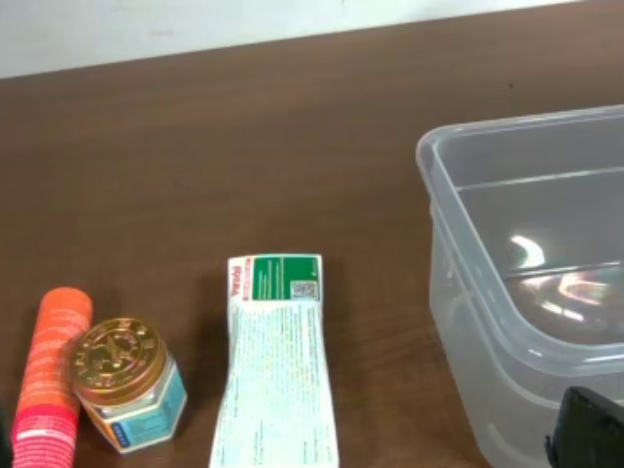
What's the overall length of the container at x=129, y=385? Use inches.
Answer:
roughly 2.3 in
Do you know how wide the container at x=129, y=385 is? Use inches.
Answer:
roughly 1.6 in
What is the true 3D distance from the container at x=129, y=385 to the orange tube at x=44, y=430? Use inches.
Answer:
roughly 1.7 in
